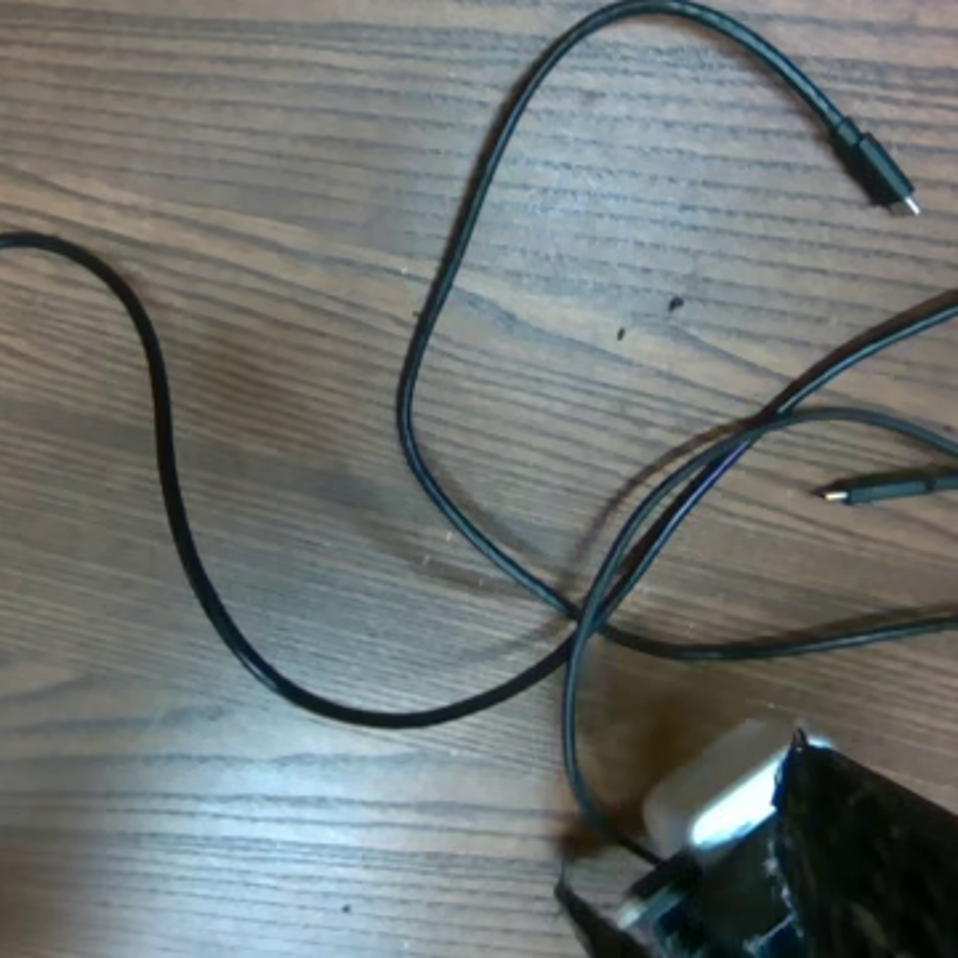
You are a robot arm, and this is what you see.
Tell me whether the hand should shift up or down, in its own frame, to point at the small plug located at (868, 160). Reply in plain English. For pointing at the small plug located at (868, 160), the required vertical shift in the end effector's frame is up.
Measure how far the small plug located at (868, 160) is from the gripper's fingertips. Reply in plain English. The distance separating the small plug located at (868, 160) from the fingertips is 255 mm.
